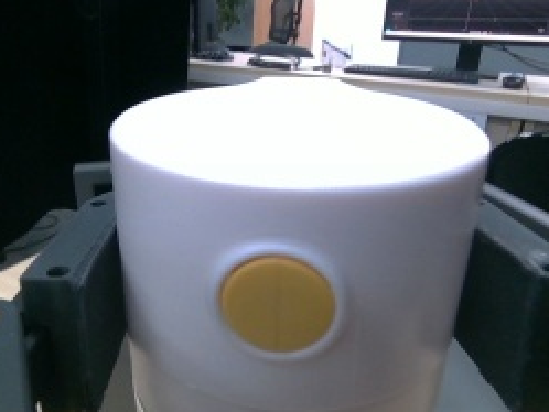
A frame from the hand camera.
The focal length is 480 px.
Comparing the white cap at (292, 201) and point (259, 18), the smaller distance from the camera belongs to the white cap at (292, 201).
The distance from the camera to point (159, 36) is 1.5 m.
Along the camera's viewing axis, point (111, 80) is 1.6 m out.
